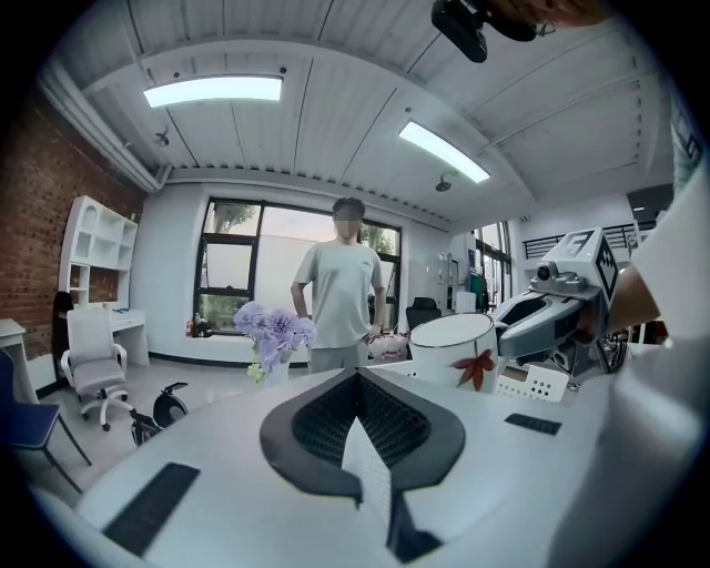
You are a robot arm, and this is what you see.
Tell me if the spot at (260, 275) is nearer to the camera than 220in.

yes

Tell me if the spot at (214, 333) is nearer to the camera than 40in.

no

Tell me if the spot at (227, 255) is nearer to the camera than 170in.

yes

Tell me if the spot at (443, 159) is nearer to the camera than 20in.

no

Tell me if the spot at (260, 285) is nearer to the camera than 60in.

no

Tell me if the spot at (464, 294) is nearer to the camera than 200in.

yes

